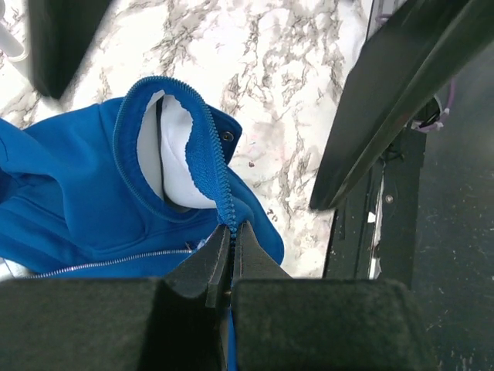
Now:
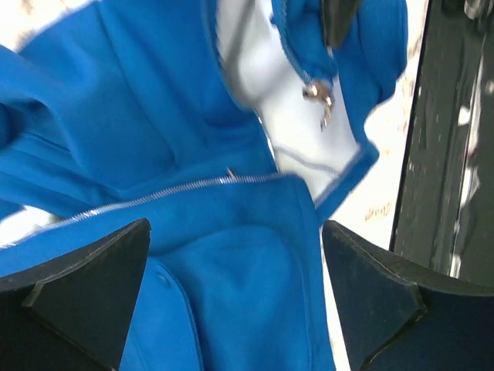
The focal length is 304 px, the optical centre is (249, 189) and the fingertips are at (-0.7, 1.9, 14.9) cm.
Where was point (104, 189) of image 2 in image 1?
[77, 250]
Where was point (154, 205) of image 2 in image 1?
[123, 267]
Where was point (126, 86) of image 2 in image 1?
[116, 170]
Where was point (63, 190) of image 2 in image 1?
[40, 247]
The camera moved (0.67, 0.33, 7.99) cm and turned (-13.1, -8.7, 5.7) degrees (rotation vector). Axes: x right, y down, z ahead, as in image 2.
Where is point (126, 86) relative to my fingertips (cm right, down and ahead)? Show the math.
In image 1: (116, 170)
Lens distortion: small
With the camera's turn undone = (116, 170) rotated by (13.1, 8.7, -5.7) degrees = (160, 112)
Shift in x = 160 - 126 = 34 px
Pixels from centre = 160 - 249 = -89 px
Depth = (focal length × move right - pixels from centre × move ahead) / shift = (304 × 0.67 - (-89) × 7.99) / 34 = (203.68 - (-711.11)) / 34 = 914.79 / 34 = 26.9 cm
Right of the camera = (x - centre x) × depth / focal length = (126 - 249) × 26.9 / 304 = -10.9 cm
Down from the camera = (y - centre y) × depth / focal length = (86 - 189) × 26.9 / 304 = -9.1 cm
From the fingertips = (right, down, depth) - fingertips = (-10.9, -9.1, 26.9) - (-0.7, 1.9, 14.9) = (-10.2, -11.0, 12.0) cm
Between the fingers? no
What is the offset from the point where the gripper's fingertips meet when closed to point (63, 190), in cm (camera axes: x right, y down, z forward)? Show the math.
In image 1: (40, 247)
Lens distortion: small
With the camera's turn undone = (40, 247) rotated by (13.1, 8.7, -5.7) degrees = (108, 191)
Shift in x = 108 - 63 = 45 px
Pixels from centre = 108 - 249 = -141 px
Depth = (focal length × move right - pixels from centre × move ahead) / shift = (304 × 0.67 - (-141) × 7.99) / 45 = (203.68 - (-1126.59)) / 45 = 1330.27 / 45 = 29.6 cm
Right of the camera ≈ -18.4 cm
Down from the camera ≈ 0.1 cm
From the fingertips = (right, down, depth) - fingertips = (-18.4, 0.1, 29.6) - (-0.7, 1.9, 14.9) = (-17.7, -1.8, 14.7) cm
Between the fingers? no
